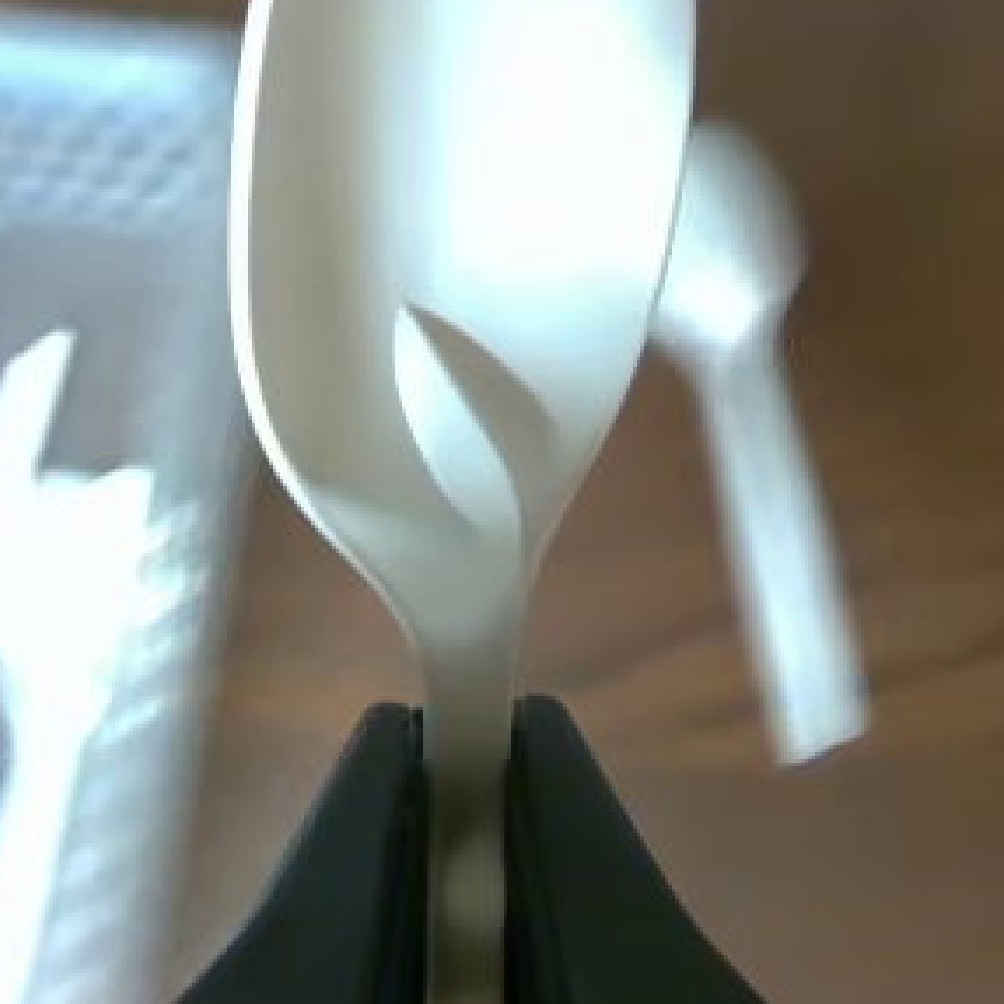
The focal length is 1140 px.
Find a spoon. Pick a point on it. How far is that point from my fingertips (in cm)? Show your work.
Where the fingertips would meet: at (438, 793), depth ~ 9.5 cm
Spoon: at (736, 253), depth ~ 30.8 cm
Ahead = object depth - fingertip depth = 30.8 - 9.5 = 21.3 cm
Right of the fingertips ~ 8.0 cm
Down from the fingertips ~ -6.8 cm
Straight-line distance = sqrt(ahead**2 + right**2 + down**2) = sqrt(21.3**2 + 8.0**2 + (-6.8)**2) = 23.7 cm
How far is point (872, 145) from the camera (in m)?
0.31
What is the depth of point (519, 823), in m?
0.07
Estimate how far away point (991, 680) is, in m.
0.28
